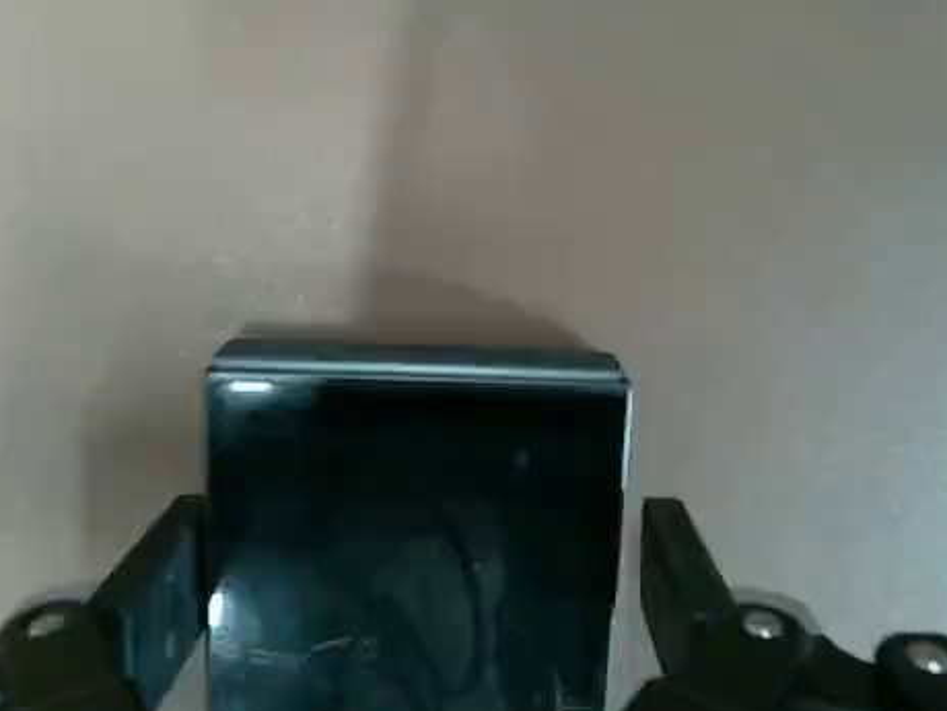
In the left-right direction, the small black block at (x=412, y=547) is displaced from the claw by 0.3 cm left.
